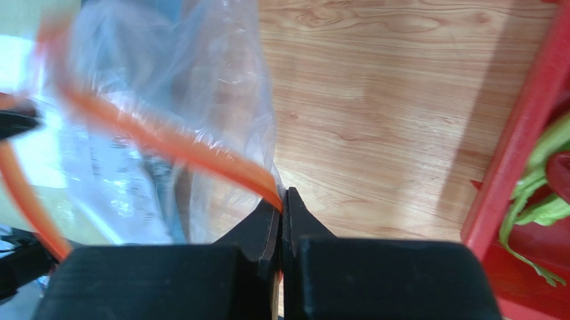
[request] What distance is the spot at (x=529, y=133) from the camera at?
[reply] 175 millimetres
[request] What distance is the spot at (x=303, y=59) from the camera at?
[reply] 294 millimetres
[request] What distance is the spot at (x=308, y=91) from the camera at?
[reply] 299 millimetres
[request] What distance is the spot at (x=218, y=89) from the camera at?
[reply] 330 millimetres
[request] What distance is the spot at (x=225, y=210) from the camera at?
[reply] 370 millimetres
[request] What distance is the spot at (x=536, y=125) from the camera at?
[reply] 173 millimetres
